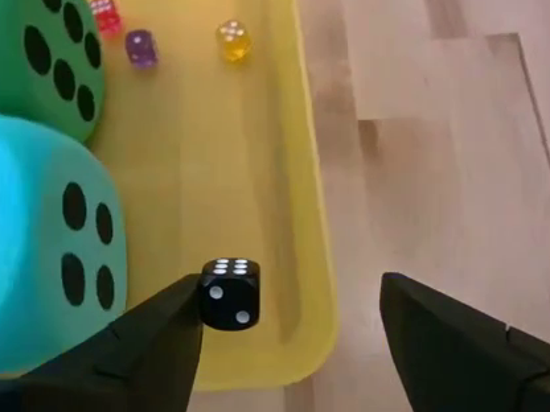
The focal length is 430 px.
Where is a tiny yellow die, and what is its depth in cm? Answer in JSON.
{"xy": [233, 36], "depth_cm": 21.6}
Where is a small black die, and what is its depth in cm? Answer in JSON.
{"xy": [230, 293], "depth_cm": 9.5}
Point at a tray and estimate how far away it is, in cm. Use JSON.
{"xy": [204, 144], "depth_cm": 21.0}
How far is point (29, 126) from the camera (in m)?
0.139
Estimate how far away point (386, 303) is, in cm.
10.4
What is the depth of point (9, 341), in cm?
11.5
